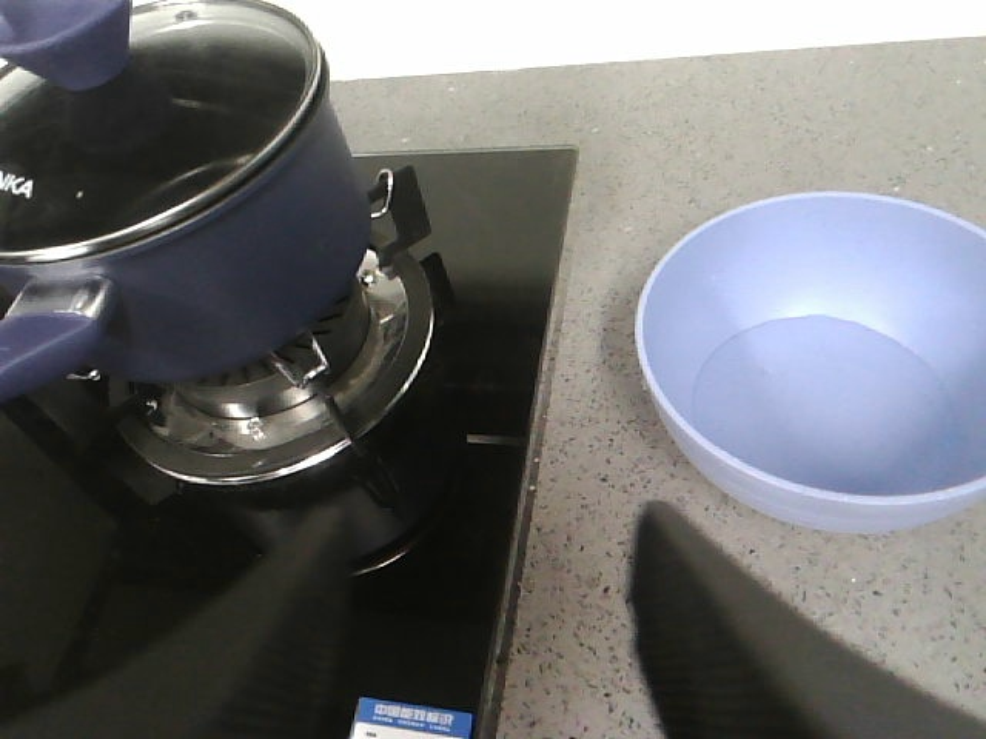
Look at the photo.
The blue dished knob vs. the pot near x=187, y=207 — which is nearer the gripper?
The pot
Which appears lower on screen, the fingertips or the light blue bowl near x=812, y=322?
The fingertips
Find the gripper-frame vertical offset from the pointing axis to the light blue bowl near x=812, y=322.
Down: 0.040 meters
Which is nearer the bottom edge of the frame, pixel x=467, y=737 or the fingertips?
Pixel x=467, y=737
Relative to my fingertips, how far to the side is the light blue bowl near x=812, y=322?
Right: 0.149 meters
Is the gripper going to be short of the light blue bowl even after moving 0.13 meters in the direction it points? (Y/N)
Y
